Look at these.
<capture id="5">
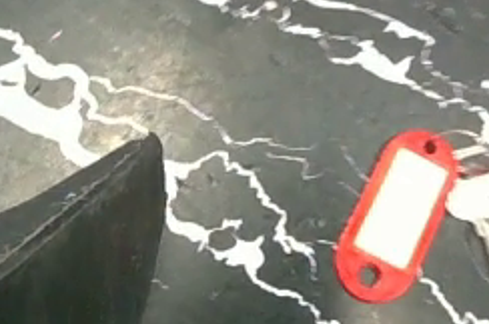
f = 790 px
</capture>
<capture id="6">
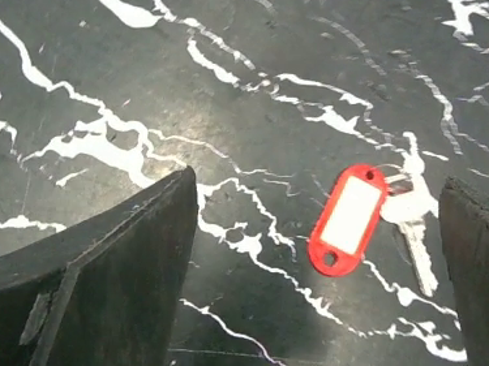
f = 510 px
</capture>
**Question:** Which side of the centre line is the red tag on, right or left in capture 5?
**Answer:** right

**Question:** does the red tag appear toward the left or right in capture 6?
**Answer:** right

